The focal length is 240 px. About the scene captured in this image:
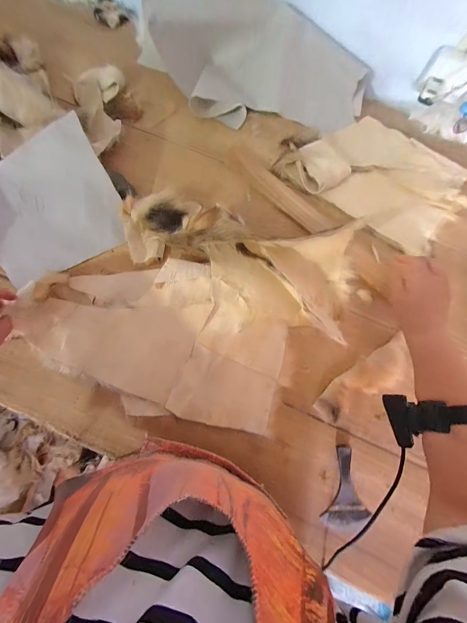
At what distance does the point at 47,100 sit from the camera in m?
0.51

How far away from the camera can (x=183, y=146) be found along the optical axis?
54.0cm

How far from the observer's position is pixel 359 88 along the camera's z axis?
1.831 feet

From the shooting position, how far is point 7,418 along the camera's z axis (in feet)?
3.76

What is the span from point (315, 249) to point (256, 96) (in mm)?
434

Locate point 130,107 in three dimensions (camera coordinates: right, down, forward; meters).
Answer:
(-0.231, -0.455, 0.545)

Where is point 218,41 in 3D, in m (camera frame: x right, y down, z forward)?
(-0.034, -0.606, 0.547)

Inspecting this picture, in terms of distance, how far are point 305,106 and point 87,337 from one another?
0.72m

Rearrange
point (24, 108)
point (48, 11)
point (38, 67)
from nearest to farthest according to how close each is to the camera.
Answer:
point (24, 108) → point (38, 67) → point (48, 11)

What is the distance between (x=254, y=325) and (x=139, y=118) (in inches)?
20.78

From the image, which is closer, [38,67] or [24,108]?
[24,108]

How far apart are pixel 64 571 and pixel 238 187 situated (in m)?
0.59

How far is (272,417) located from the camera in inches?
16.87

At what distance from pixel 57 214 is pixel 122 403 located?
1.278 ft

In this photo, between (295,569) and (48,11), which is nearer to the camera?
(295,569)

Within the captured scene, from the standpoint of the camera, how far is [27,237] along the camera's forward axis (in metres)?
0.48

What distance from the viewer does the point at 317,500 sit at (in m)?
0.41

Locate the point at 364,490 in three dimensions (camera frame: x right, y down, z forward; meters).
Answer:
(0.222, 0.303, 0.413)

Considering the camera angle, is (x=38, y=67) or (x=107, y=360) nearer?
(x=107, y=360)

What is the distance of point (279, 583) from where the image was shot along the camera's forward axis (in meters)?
0.20

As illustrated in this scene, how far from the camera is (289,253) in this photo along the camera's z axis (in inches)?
19.01

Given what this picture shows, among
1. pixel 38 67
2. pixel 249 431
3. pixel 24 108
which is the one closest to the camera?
pixel 249 431

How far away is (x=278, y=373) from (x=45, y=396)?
0.41 m
